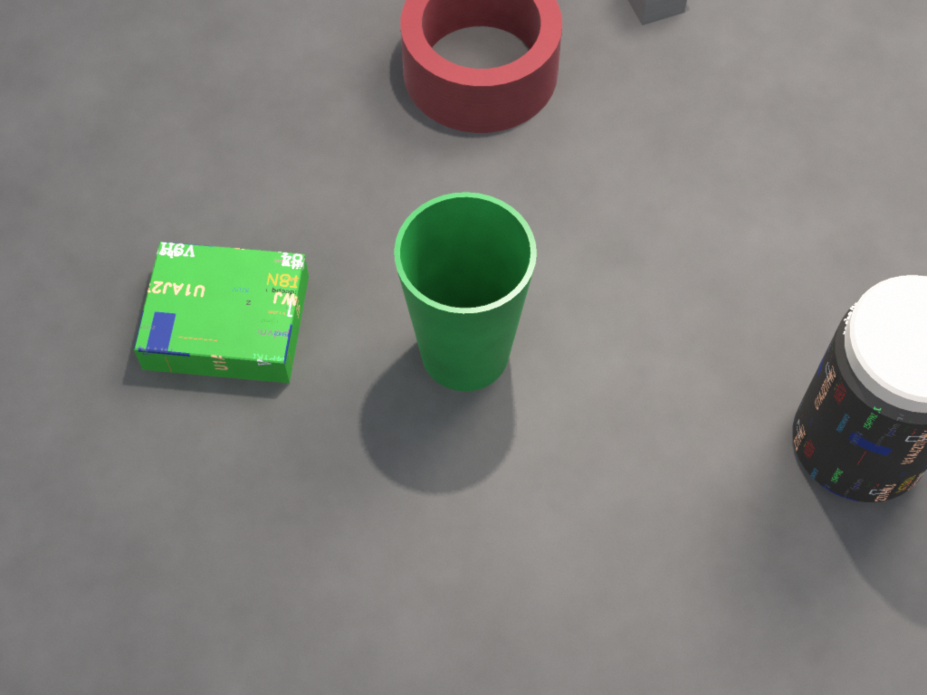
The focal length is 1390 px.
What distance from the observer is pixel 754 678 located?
73.4 cm

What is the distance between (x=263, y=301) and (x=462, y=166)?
0.166 m

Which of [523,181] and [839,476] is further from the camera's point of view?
[523,181]

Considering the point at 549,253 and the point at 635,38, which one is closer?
the point at 549,253

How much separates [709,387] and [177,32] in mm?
432

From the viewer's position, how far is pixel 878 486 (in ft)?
2.471

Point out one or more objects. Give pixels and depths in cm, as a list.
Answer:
- box (223, 312): 80.7 cm

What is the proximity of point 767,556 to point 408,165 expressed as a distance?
332 mm

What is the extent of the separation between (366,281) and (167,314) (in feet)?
0.399

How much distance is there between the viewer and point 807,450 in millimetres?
770

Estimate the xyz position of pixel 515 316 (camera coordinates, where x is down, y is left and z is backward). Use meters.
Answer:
(-0.017, -0.028, -0.745)

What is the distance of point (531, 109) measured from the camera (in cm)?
89.8

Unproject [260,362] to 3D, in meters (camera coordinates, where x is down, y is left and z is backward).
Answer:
(0.009, 0.116, -0.795)

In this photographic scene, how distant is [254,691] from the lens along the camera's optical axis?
2.398ft

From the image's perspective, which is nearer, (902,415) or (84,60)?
(902,415)

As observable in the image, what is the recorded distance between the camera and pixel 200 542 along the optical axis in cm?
77.0

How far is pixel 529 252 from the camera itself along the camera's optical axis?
73.0 cm

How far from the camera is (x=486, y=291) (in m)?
0.808
